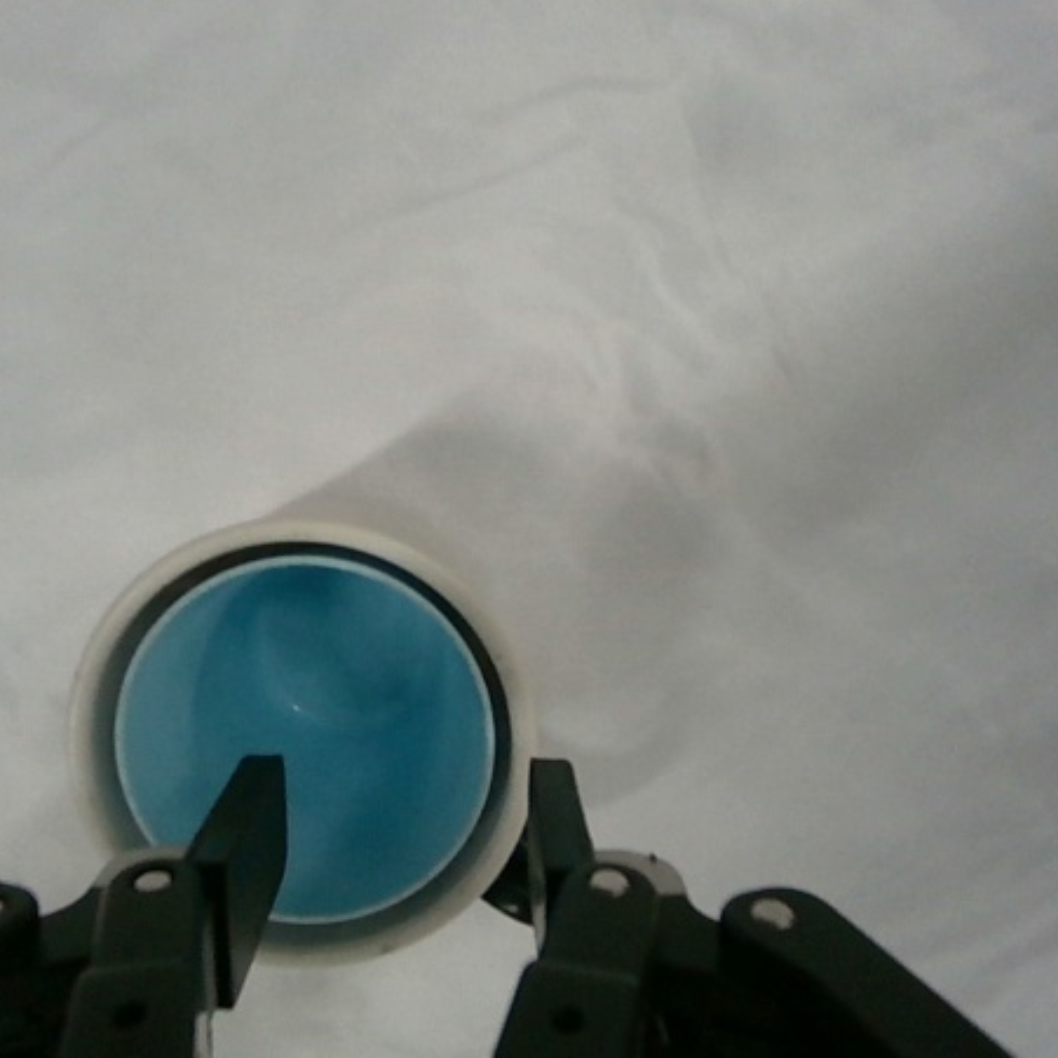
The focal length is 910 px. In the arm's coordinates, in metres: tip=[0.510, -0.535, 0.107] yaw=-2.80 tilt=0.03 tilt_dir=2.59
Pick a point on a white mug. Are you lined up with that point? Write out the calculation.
White mug: pixel (97, 679)
Where the gripper would land: (415, 713)
Error right in the picture ≈ -0.061 m
Error up in the picture ≈ 0.027 m
Picture right, in the arm's axes = (cos(yaw), sin(yaw)) = (cos(-2.80), sin(-2.80)) = (-0.942, -0.335)
Picture up, in the arm's axes = (-sin(yaw), cos(yaw)) = (0.335, -0.942)
Move = error right × picture right + error up × picture up = -0.061 × (-0.942, -0.335) + 0.027 × (0.335, -0.942) = (0.067, -0.005) m
New position = tip + move = (0.510, -0.535) + (0.067, -0.005) = (0.577, -0.540) m
Distance to move = √(0.067² + (-0.005)²) = 0.067 m
Lined up (within 0.02 m)? 0.067 ≥ 0.02, so no
